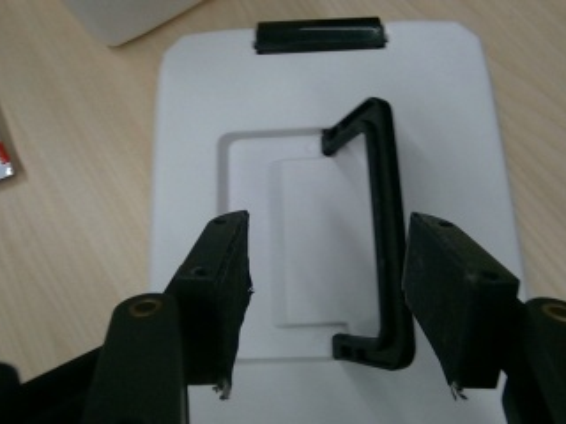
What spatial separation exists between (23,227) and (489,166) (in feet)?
0.832

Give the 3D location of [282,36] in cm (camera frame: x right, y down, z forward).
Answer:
(0.0, -9.3, 20.2)

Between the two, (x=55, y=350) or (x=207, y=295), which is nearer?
(x=207, y=295)

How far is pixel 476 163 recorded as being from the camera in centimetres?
19.4

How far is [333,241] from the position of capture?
0.600 ft

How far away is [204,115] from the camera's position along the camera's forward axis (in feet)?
0.653

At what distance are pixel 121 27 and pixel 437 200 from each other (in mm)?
199

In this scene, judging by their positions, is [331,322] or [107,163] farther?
[107,163]

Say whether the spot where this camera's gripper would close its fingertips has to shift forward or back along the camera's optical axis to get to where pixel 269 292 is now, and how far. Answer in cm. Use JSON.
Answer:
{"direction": "forward", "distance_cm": 6.9}

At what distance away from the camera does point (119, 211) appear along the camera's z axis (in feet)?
0.710

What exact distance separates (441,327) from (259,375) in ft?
0.373

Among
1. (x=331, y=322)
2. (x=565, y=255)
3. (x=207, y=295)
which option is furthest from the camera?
(x=565, y=255)

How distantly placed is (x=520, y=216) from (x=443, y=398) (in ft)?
0.349

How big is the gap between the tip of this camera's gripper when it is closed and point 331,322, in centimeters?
7.8

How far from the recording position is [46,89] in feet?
0.771

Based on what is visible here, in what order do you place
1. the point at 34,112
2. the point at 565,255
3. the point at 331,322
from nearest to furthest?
the point at 331,322 → the point at 565,255 → the point at 34,112

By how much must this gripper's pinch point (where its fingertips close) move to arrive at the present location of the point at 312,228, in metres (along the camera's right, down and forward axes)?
(0.003, 0.002, 0.073)

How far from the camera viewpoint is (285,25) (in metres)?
0.203

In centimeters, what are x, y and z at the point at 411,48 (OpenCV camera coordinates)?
(6.8, -8.7, 20.3)

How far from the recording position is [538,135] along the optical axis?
0.215 meters

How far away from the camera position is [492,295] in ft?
0.226

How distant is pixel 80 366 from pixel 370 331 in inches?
5.20

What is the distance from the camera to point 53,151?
0.741 ft

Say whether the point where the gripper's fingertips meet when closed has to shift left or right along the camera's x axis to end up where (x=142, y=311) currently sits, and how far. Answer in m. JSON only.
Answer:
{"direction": "left", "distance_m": 0.036}

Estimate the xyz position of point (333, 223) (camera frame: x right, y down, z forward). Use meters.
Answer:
(0.024, 0.006, 0.185)

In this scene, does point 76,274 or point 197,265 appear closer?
point 197,265

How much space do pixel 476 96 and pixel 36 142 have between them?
0.250 meters
